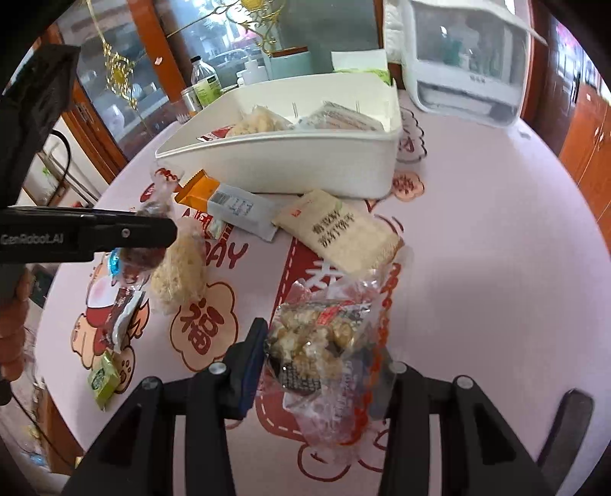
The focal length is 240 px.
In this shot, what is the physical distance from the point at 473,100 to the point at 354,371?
0.500m

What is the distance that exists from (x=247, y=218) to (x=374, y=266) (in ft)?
0.439

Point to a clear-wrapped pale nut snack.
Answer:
[321, 343]

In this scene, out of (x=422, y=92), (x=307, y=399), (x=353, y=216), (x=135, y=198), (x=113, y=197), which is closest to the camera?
(x=307, y=399)

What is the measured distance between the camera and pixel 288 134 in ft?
0.611

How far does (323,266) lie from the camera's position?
0.686ft

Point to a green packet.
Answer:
(101, 378)

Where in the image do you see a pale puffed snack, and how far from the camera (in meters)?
(180, 271), 0.201 meters

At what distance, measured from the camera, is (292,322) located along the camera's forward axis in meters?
0.104

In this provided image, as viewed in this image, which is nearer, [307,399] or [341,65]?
[307,399]

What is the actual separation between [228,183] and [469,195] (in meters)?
0.299

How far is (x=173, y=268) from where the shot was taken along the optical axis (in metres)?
0.205

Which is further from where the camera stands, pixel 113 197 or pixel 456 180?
pixel 113 197

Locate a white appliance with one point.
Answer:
(466, 61)

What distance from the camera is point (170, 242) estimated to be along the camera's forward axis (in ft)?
0.419

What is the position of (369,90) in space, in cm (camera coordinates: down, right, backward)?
(-29.1, 10.6, -30.5)

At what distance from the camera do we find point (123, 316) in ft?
0.672

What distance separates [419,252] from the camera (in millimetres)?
199

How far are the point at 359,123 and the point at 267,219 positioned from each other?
15.0cm

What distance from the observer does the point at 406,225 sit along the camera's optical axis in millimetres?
217

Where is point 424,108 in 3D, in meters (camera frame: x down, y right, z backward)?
(-0.299, 0.230, -0.338)
